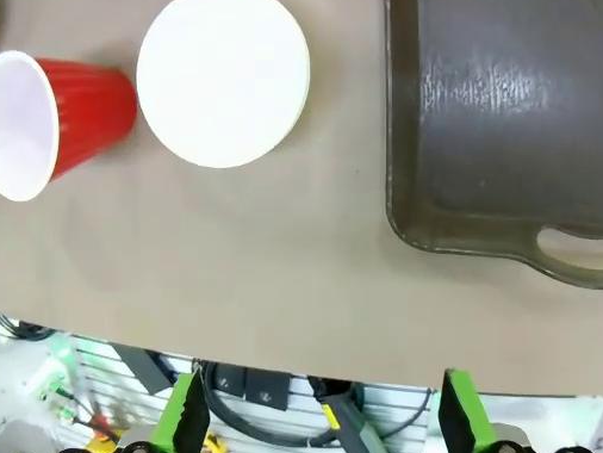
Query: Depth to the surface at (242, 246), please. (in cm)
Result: 33.3 cm.
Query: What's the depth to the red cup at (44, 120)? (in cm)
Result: 22.4 cm.
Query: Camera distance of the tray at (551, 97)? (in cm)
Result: 23.4 cm.
